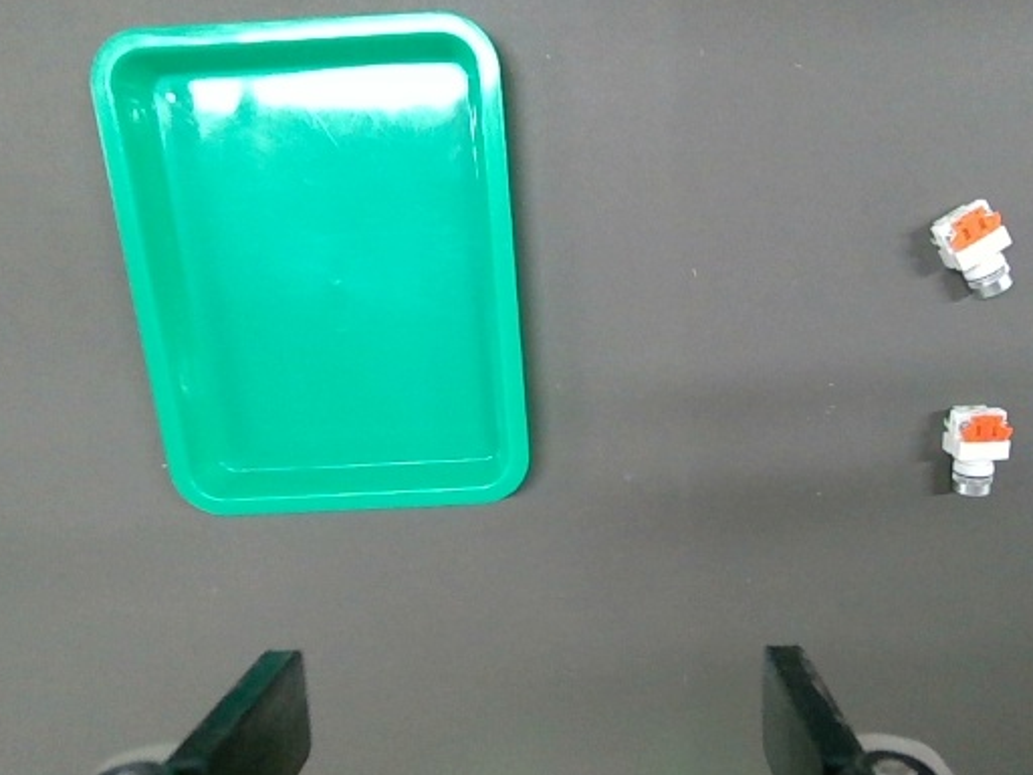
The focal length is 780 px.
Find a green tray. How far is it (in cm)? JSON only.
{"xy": [309, 174], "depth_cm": 53.9}
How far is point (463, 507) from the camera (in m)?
0.606
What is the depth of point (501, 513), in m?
0.608
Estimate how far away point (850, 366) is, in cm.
57.7
